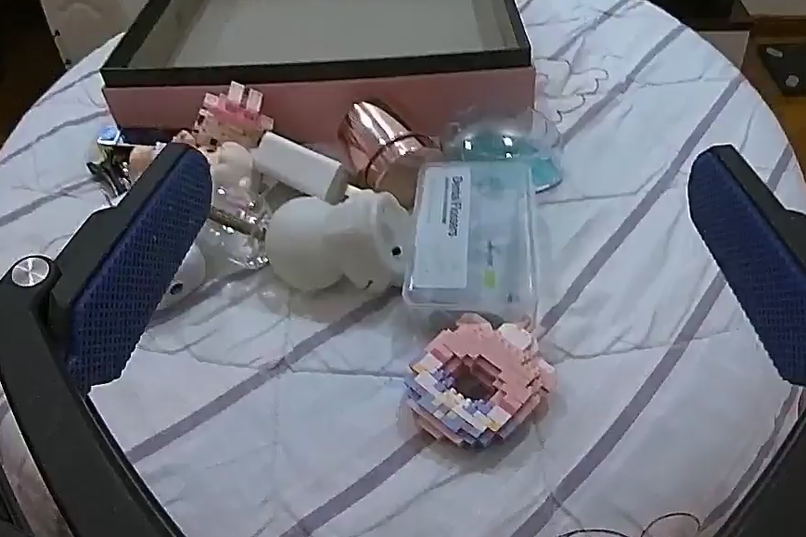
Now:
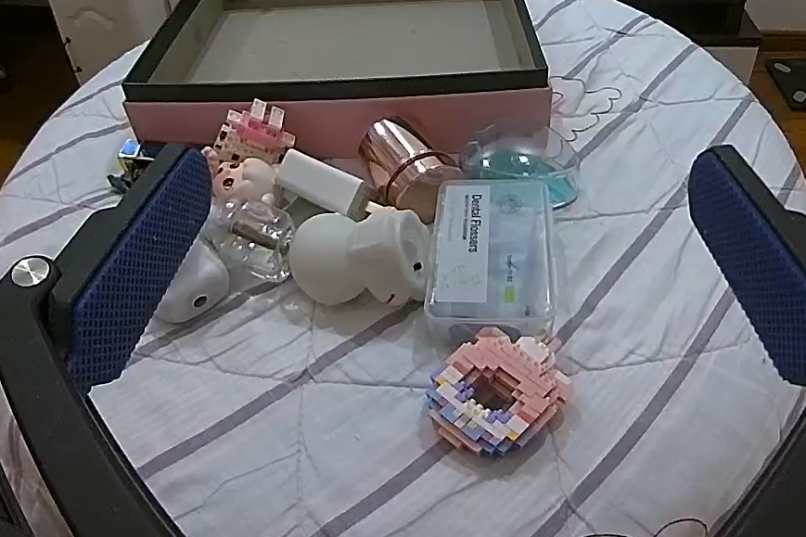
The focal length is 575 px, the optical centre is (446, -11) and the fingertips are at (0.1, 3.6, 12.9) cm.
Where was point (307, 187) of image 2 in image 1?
[285, 171]
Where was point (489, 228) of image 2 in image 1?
[469, 211]
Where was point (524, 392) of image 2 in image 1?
[506, 381]
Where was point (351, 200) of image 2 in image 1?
[329, 184]
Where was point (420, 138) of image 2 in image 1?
[400, 120]
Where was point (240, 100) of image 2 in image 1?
[218, 83]
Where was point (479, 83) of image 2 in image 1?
[460, 63]
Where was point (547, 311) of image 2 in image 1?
[530, 297]
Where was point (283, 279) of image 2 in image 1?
[260, 265]
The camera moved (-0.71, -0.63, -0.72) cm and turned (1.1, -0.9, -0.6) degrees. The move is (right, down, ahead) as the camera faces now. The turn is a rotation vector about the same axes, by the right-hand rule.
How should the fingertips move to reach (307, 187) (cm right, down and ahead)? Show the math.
In image 1: (285, 171)
Lens distortion: too large to triangulate
Estimated depth ≈ 29.3 cm
Right of the camera ≈ -7.6 cm
Down from the camera ≈ 10.8 cm
Offset = (right, down, depth) − fingertips = (-7.6, 10.8, 29.3) − (0.1, 3.6, 12.9) = (-7.7, 7.2, 16.4) cm
Would the fingertips close on that exact spot? no
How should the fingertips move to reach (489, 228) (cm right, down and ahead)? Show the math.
In image 1: (469, 211)
Lens distortion: too large to triangulate
Estimated depth ≈ 26.2 cm
Right of the camera ≈ 2.1 cm
Down from the camera ≈ 11.6 cm
Offset = (right, down, depth) − fingertips = (2.1, 11.6, 26.2) − (0.1, 3.6, 12.9) = (2.0, 8.0, 13.3) cm
Would the fingertips close on that exact spot? no
